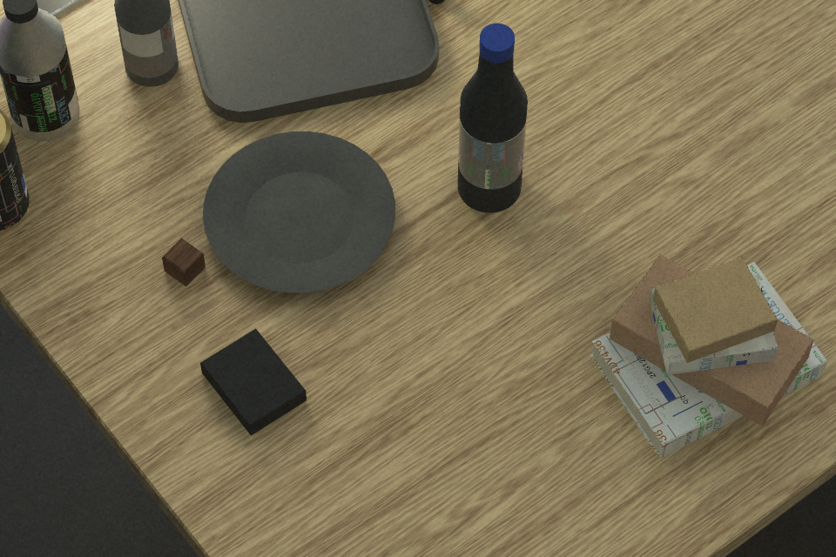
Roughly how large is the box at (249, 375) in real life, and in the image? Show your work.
Actual span ~ 8.2 cm
Opposite edges: (226, 346), (281, 416)
Span in pixels = sqrt((281 - 226)**2 + (416 - 346)**2) = 89 px
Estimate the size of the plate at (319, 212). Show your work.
Actual span ~ 17.7 cm
Opposite edges: (203, 212), (394, 212)
Span in pixels = 394 - 203 = 191 px
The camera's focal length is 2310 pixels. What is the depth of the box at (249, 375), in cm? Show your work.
Distance from the camera = focal length * actual span / span in pixels = 2310 * 8.2 / 89 = 212.8 cm
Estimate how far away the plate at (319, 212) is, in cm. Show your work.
Distance from the camera = focal length * actual span / span in pixels = 2310 * 17.7 / 191 = 214.1 cm
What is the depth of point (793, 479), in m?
2.01
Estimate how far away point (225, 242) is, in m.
2.12
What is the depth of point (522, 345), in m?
2.08
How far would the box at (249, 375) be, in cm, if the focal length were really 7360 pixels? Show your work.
Distance from the camera = focal length * actual span / span in pixels = 7360 * 8.2 / 89 = 678.1 cm
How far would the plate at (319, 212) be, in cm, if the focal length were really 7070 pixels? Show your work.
Distance from the camera = focal length * actual span / span in pixels = 7070 * 17.7 / 191 = 655.2 cm
